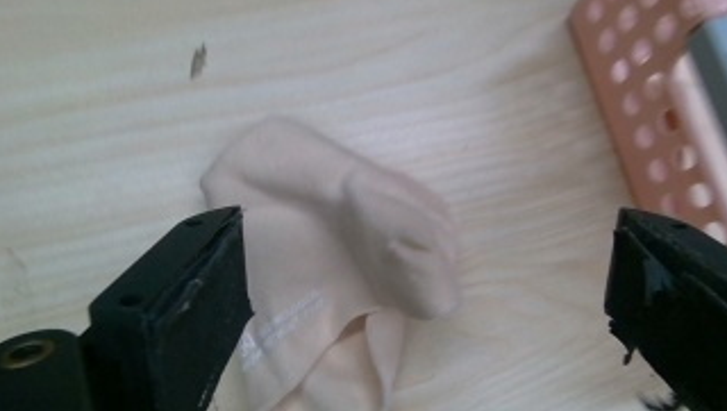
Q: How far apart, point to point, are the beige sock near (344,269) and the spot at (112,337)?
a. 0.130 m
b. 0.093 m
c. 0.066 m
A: a
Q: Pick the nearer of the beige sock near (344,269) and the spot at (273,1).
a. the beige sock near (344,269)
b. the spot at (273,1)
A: a
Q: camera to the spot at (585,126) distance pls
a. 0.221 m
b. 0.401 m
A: a
